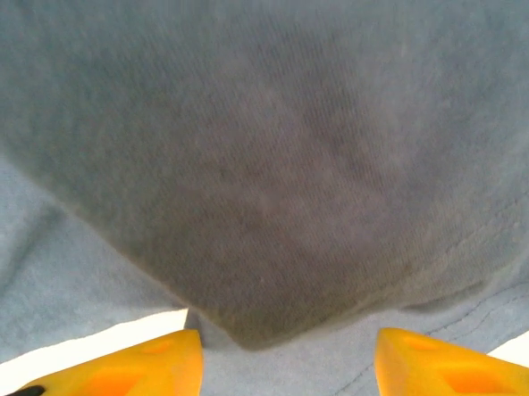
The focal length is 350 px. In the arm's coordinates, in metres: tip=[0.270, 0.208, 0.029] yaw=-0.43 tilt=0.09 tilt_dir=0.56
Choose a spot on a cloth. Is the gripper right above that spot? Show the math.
Cloth: pixel (316, 174)
Where the gripper would land: (285, 327)
Offset right in the image ≈ 0.008 m
Offset up in the image ≈ 0.044 m
Image right, in the arm's axes = (cos(yaw), sin(yaw)) = (cos(-0.43), sin(-0.43)) = (0.909, -0.417)
Image up, in the arm's axes = (-sin(yaw), cos(yaw)) = (0.417, 0.909)
Move = offset right × image right + offset up × image up = 0.008 × (0.909, -0.417) + 0.044 × (0.417, 0.909) = (0.026, 0.037) m
New position = tip + move = (0.270, 0.208) + (0.026, 0.037) = (0.296, 0.245) m
Length of the move = √(0.026² + 0.037²) = 0.045 m
Lined up (within 0.02 m)? 0.045 ≥ 0.02, so no
